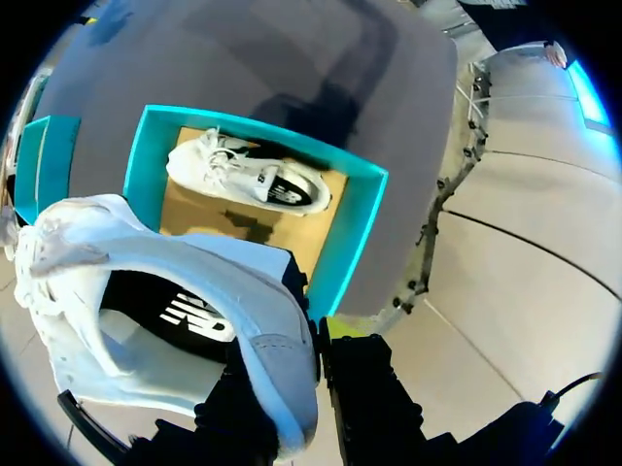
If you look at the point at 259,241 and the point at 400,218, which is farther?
the point at 400,218

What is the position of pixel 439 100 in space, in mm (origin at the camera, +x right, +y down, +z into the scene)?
(352, -371, 376)

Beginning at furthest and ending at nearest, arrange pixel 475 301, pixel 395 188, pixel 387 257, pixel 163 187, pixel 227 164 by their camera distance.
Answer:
pixel 475 301 → pixel 387 257 → pixel 395 188 → pixel 163 187 → pixel 227 164

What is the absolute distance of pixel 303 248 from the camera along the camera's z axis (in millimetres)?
426

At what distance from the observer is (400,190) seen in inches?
17.04

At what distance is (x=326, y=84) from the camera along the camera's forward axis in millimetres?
335

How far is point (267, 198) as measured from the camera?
0.327 metres

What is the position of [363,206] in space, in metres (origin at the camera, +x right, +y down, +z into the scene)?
(0.085, -0.049, 0.310)

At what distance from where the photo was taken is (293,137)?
23.5 centimetres

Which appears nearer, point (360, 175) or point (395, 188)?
point (360, 175)

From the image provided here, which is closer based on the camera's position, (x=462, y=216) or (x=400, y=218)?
(x=400, y=218)

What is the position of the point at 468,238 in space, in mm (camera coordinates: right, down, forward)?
(975, 3, 979)

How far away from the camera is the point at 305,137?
235mm

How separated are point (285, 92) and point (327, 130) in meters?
0.116

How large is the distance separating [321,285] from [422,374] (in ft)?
4.478

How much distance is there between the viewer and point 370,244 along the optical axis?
1.509 feet

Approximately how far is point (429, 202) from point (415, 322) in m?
1.354

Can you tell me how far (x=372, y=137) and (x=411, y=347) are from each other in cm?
156.7

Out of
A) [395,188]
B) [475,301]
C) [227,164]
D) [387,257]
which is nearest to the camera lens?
[227,164]

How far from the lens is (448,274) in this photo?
117.7 cm

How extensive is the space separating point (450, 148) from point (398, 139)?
131.6 centimetres

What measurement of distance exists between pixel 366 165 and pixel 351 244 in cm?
12.5

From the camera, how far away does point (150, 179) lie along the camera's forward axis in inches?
10.47
